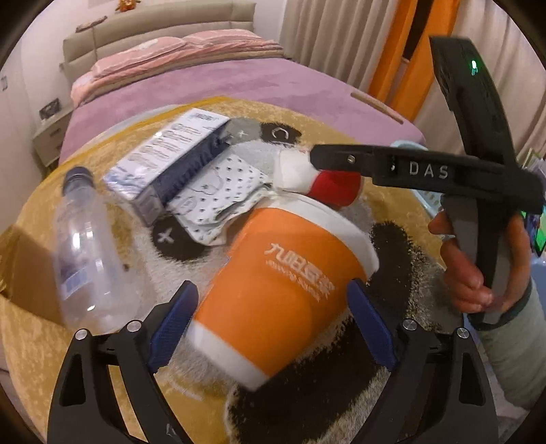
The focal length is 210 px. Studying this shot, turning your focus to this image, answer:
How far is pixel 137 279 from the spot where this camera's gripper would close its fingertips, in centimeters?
10.4

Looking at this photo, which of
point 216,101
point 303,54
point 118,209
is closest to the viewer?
point 118,209

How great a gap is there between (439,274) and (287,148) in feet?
0.741

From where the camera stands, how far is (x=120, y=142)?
206 mm

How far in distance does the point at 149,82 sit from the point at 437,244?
1404 millimetres

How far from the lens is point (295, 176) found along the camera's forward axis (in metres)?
0.145

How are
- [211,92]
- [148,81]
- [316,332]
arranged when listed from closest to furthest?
[316,332] < [211,92] < [148,81]

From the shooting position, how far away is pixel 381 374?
11.7 centimetres

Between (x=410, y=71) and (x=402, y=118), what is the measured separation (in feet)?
2.408

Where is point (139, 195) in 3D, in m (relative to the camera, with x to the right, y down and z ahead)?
(-0.097, -0.023, 0.129)

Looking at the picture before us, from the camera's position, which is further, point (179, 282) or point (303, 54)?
point (303, 54)

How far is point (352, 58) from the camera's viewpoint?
1390 millimetres

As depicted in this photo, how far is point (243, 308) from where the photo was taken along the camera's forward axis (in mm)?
96

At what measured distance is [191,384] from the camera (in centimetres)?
10.2

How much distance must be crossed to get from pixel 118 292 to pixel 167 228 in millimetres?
71

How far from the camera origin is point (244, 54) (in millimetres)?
1211

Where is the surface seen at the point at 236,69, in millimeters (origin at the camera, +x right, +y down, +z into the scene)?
(-224, -959, 1013)

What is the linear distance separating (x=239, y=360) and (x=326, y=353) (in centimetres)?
7.1

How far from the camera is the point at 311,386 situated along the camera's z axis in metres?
0.111

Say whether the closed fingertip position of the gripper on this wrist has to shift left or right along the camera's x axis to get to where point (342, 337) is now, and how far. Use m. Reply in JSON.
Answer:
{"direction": "right", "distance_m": 0.051}

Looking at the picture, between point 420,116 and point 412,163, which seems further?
point 420,116

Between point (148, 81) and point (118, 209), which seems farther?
point (148, 81)

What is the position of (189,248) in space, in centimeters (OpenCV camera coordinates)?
(-6.5, 1.7, 15.4)

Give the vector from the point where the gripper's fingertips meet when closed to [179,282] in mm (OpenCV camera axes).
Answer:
(-68, 6, 8)

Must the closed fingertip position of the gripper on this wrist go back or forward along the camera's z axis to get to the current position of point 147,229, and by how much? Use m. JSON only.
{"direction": "forward", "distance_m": 0.026}

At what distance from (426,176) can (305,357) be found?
0.134m

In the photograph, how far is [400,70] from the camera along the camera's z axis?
3.848ft
